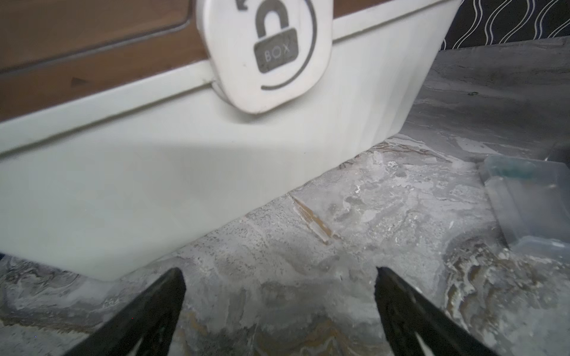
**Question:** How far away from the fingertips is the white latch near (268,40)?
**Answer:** ~3.8 inches

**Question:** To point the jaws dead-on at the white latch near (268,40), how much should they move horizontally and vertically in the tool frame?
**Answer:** left 0.2 inches; up 3.7 inches

